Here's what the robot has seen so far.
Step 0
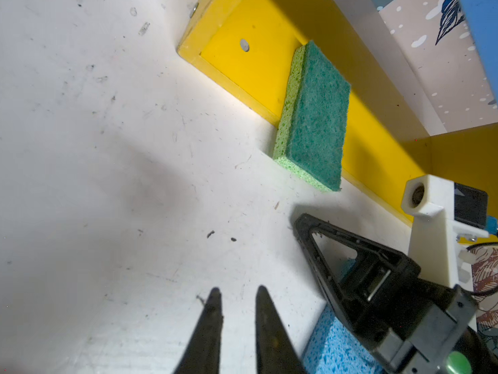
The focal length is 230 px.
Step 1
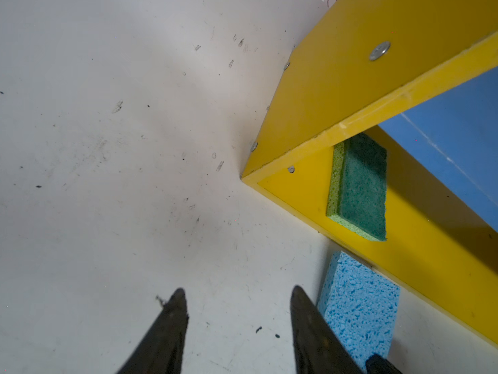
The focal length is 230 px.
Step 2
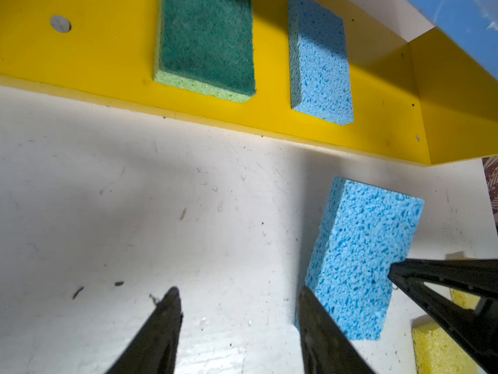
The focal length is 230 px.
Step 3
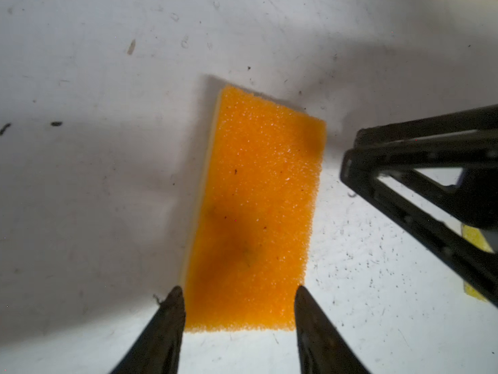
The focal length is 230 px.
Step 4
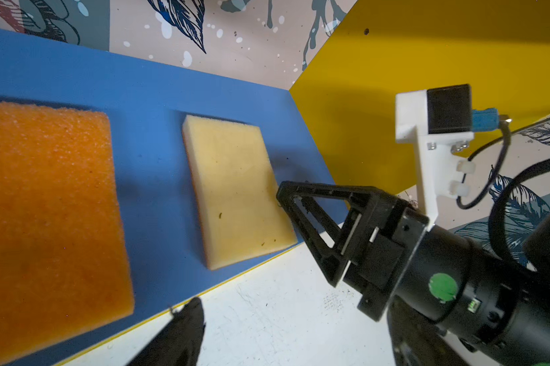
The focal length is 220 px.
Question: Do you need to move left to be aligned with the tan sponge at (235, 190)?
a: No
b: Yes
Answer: b: Yes

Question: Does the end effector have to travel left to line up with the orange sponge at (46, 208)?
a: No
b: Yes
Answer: b: Yes

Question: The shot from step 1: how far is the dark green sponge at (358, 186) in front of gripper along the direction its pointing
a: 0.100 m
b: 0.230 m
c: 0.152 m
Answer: c: 0.152 m

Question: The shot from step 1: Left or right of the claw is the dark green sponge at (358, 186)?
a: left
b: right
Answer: b: right

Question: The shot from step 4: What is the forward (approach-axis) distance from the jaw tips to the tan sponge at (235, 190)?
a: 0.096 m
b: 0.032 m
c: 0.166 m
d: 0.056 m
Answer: a: 0.096 m

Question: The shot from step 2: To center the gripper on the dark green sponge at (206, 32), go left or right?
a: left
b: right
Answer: a: left

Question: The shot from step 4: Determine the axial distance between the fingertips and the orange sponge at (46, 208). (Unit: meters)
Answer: 0.031 m

